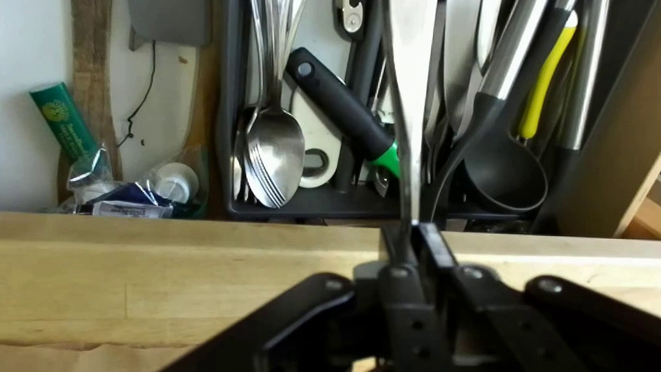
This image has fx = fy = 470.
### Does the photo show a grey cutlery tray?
Yes

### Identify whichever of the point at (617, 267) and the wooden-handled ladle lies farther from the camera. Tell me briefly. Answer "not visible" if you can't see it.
not visible

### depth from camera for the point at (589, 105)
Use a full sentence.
From where the picture was taken, the point at (589, 105) is about 16.6 inches away.

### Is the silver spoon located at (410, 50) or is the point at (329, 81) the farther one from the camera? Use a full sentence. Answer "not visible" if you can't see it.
From the camera's viewpoint, the farther of the silver spoon located at (410, 50) and the point at (329, 81) is the point at (329, 81).

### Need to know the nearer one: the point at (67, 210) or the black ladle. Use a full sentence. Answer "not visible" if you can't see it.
Looking at the point at (67, 210) and the black ladle, what sits nearer the lens is the point at (67, 210).

